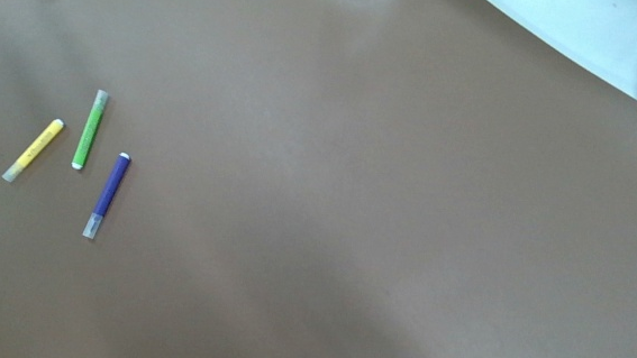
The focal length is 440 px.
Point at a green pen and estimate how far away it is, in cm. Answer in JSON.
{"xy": [89, 128], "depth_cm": 66.7}
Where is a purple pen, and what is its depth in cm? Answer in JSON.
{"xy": [106, 194], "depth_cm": 61.7}
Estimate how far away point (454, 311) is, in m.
0.438
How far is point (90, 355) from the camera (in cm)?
56.3
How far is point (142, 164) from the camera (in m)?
0.625
